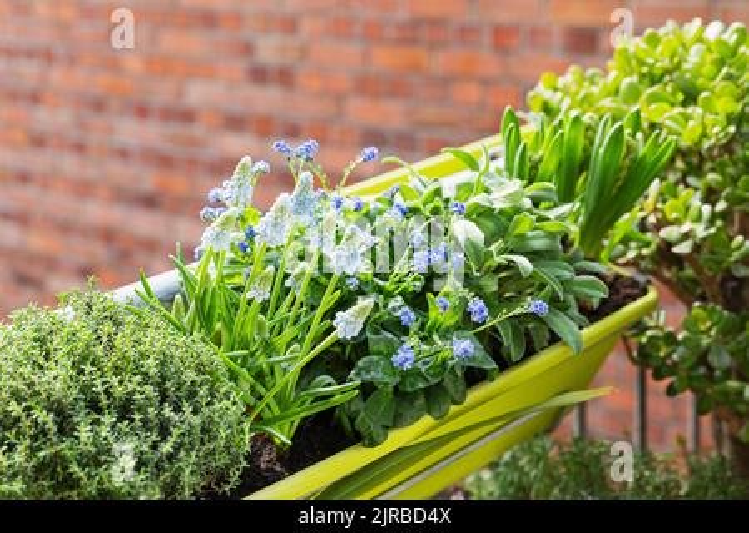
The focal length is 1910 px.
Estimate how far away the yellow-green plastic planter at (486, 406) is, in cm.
141.7
